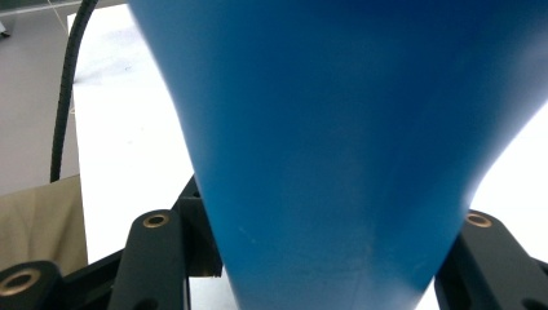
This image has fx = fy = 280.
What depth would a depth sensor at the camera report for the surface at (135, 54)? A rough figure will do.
Around 37 cm
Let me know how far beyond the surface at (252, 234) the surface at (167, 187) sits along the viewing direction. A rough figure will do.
Around 15 cm
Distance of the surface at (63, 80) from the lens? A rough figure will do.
Around 32 cm
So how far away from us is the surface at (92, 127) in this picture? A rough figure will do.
Around 26 cm
